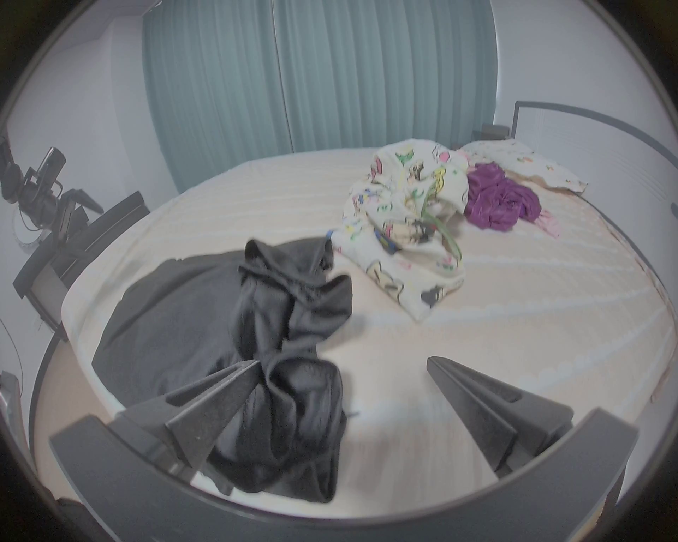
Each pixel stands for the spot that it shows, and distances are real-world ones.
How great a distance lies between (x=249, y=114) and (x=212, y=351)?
1.885 m

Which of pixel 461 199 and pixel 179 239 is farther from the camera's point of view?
pixel 179 239

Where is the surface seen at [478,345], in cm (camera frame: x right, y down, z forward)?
(11.6, 6.2, 12.3)

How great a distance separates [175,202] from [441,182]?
0.991m

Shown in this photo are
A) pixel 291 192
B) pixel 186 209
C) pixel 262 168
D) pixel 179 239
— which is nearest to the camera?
pixel 179 239

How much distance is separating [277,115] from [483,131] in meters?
1.664

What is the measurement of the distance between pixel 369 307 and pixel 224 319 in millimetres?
129

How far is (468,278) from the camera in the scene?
179 mm

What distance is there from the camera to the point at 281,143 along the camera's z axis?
134.4 cm

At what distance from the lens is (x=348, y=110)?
44.04 inches

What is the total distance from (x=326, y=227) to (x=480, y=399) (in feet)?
0.882

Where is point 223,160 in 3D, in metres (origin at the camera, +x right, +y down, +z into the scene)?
(-1.155, -1.114, 1.471)

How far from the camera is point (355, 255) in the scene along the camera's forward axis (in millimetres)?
200

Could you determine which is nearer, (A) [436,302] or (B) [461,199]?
(A) [436,302]

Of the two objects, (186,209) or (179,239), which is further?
(186,209)

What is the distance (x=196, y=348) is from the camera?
116mm

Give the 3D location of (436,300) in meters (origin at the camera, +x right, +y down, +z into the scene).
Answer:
(0.090, 0.027, 0.155)

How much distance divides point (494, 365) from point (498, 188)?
340 millimetres

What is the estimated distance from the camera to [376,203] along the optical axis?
21.3 centimetres

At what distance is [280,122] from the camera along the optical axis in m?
1.221

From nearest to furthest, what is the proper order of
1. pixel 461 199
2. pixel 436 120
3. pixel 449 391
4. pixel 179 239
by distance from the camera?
pixel 449 391, pixel 461 199, pixel 179 239, pixel 436 120

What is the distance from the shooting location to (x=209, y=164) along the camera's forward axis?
150.2 cm

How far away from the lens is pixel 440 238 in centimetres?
17.7
